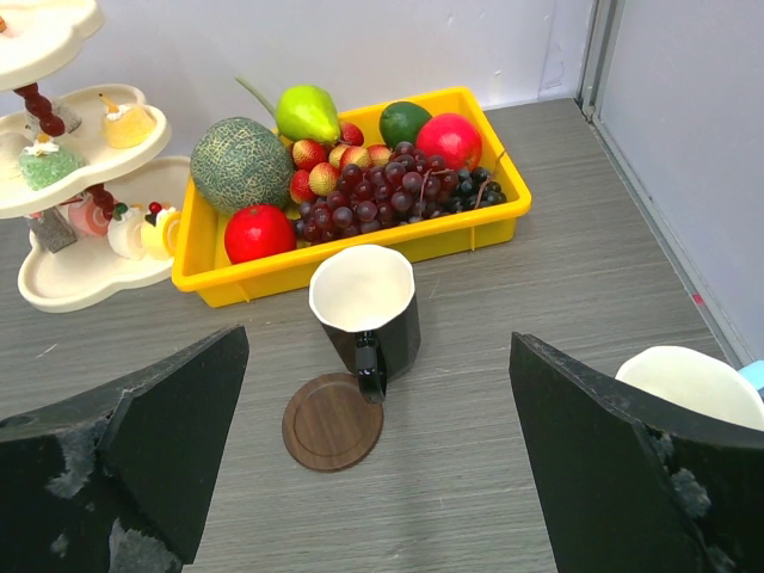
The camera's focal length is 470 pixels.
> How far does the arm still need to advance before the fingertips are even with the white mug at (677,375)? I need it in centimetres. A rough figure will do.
6 centimetres ahead.
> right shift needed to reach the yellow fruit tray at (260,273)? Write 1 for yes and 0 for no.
0
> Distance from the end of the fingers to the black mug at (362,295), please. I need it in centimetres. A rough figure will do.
About 24 centimetres from the black mug at (362,295).
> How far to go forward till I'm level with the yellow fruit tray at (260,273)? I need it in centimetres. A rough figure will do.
23 centimetres forward.
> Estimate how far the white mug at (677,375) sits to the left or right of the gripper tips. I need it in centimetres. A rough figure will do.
Probably 19 centimetres right.
